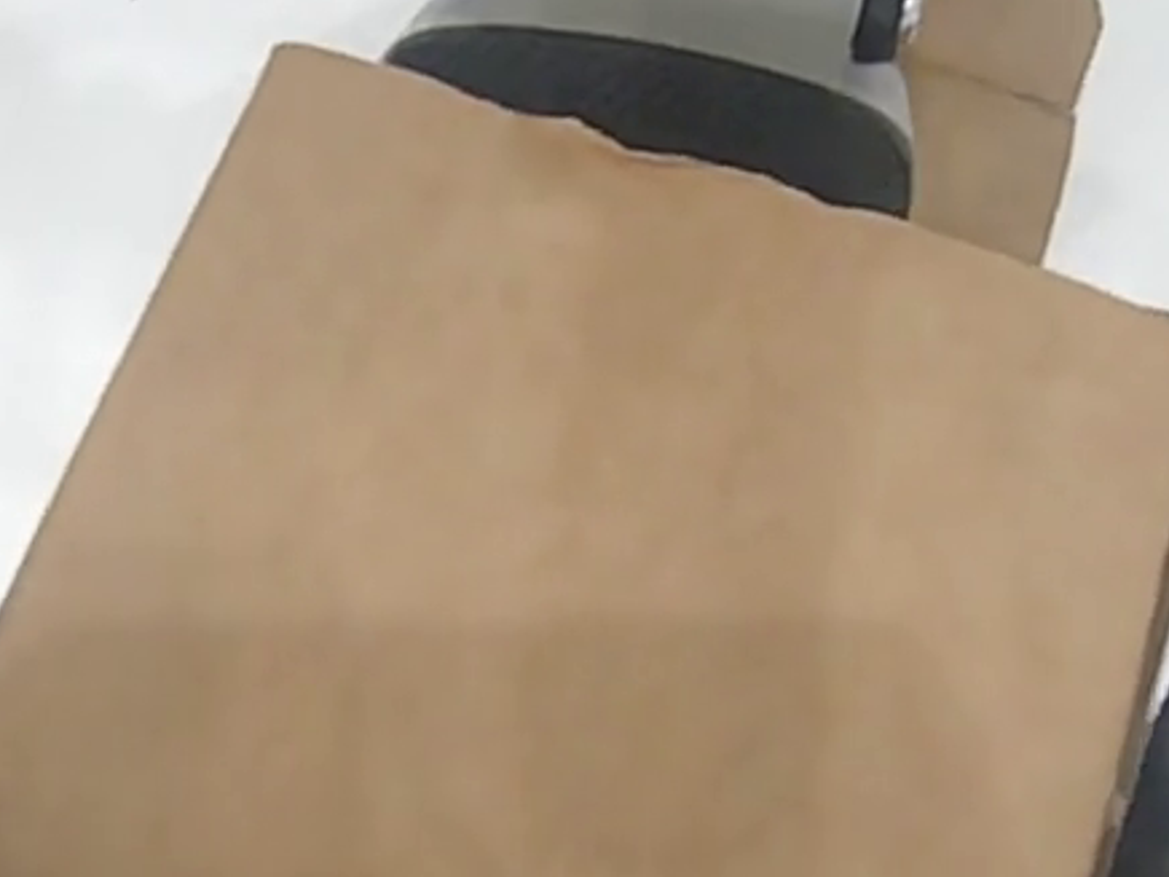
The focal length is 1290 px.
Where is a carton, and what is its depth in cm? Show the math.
Pixel: (601, 647)
Opposite edges: (136, 331), (1141, 741)
Apparent span = sqrt((1141 - 136)^2 + (741 - 331)^2) = 1085 px
Physical span ≈ 8.2 cm
Distance from the camera = focal length * physical span / apparent span = 1290 * 8.2 / 1085 = 9.7 cm
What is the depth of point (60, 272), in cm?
19.0
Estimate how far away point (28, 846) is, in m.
0.089
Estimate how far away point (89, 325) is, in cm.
18.7
